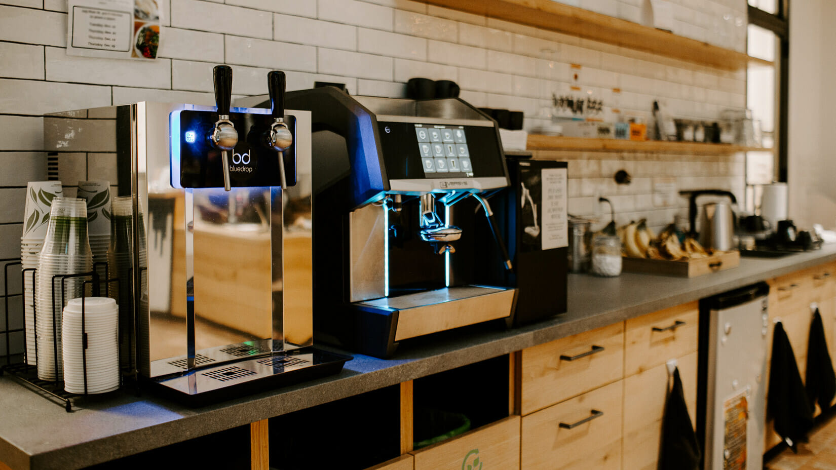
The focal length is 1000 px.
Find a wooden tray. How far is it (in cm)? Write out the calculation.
Position in the image: (682, 265)
Opposite edges: (621, 268), (739, 262)
Apparent size = √((739 − 621)² + (268 − 262)²) = 118 px
Physical size ≈ 40.3 cm
Distance from the camera = focal length × physical size / apparent size = 1000 × 40.3 / 118 = 341.5 cm
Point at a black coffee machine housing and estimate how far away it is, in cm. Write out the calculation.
Position in the image: (402, 218)
Opposite edges: (394, 100), (410, 338)
Apparent size = √((410 − 394)² + (338 − 100)²) = 239 px
Physical size ≈ 52.5 cm
Distance from the camera = focal length × physical size / apparent size = 1000 × 52.5 / 239 = 219.7 cm
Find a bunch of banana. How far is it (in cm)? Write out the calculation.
Position in the image: (676, 247)
Opposite edges: (650, 246), (710, 252)
Apparent size = √((710 − 650)² + (252 − 246)²) = 60 px
Physical size ≈ 21.1 cm
Distance from the camera = focal length × physical size / apparent size = 1000 × 21.1 / 60 = 351.7 cm
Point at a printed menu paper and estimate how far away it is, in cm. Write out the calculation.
Position in the image: (554, 209)
Opposite edges: (554, 168), (555, 247)
Apparent size = √((555 − 554)² + (247 − 168)²) = 79 px
Physical size ≈ 19.9 cm
Distance from the camera = focal length × physical size / apparent size = 1000 × 19.9 / 79 = 251.9 cm
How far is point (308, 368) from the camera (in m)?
1.938
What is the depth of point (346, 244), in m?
2.145
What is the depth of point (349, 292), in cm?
216.4
